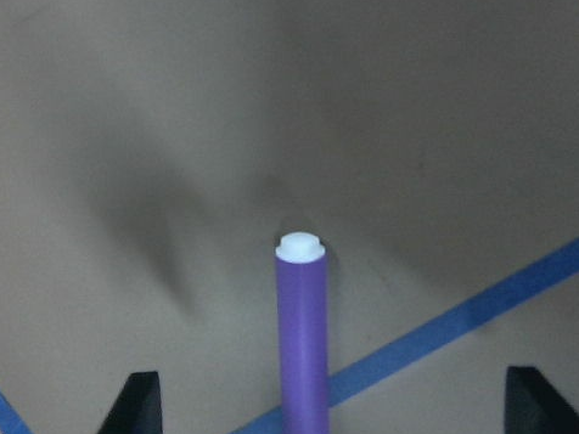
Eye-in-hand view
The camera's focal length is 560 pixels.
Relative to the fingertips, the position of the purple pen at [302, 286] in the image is higher.
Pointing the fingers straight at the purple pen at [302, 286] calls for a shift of 1 cm left and 2 cm up.
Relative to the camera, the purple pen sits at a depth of 17 cm.
